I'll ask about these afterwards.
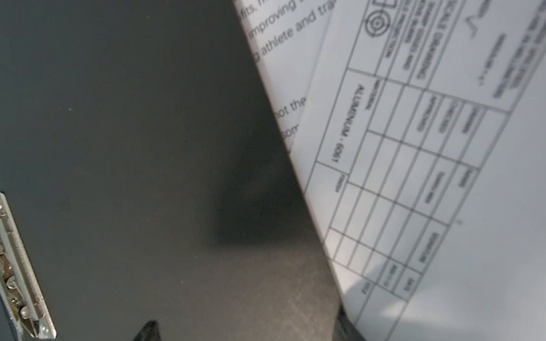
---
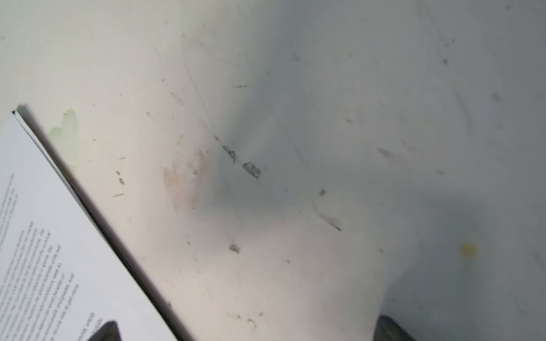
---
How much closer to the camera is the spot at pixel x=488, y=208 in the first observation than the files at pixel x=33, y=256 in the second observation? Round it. 10 cm
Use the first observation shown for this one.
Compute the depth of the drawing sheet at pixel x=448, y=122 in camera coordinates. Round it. ~8 cm
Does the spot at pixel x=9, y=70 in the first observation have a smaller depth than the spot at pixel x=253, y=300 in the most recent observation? no
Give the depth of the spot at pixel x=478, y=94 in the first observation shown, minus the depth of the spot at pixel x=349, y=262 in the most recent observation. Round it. -3 cm
